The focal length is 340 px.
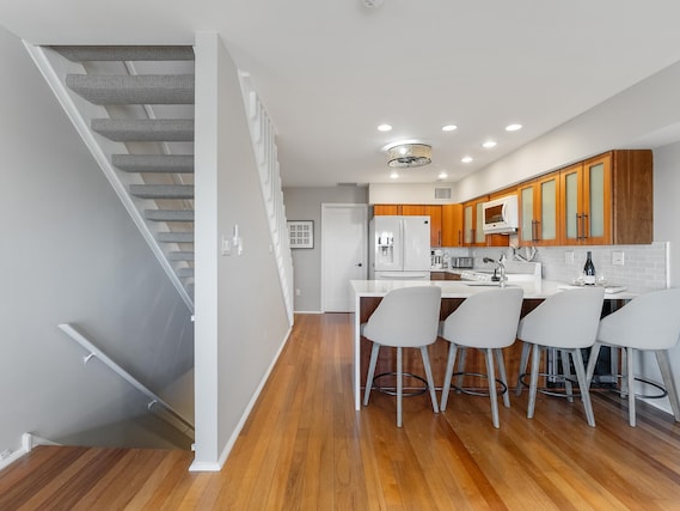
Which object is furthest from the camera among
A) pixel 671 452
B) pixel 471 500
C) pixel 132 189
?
pixel 132 189

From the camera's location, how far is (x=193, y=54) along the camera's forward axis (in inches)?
81.7

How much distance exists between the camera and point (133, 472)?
5.80ft

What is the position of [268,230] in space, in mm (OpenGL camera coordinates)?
(-719, 249, -3350)

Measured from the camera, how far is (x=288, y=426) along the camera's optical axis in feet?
7.44

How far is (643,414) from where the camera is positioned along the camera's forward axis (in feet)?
8.34

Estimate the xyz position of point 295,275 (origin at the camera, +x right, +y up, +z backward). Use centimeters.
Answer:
(-84, -38, -631)

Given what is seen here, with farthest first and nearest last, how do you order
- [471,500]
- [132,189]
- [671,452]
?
1. [132,189]
2. [671,452]
3. [471,500]

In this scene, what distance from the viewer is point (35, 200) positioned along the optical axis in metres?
1.93

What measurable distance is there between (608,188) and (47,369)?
4.22m

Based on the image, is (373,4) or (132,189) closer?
(373,4)

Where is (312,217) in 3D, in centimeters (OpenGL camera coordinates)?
(-52, 71, -629)

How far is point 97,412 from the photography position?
99.0 inches

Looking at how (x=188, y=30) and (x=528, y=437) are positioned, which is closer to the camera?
(x=188, y=30)

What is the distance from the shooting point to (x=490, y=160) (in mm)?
4509

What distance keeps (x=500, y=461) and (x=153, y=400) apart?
2910mm

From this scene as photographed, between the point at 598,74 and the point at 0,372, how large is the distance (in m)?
4.05

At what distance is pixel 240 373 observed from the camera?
2291 mm

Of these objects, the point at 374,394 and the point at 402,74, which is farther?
the point at 374,394

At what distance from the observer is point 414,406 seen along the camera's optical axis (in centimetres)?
263

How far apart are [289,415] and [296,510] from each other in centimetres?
90

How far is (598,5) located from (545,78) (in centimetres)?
70

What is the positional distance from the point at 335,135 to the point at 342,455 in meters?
2.85
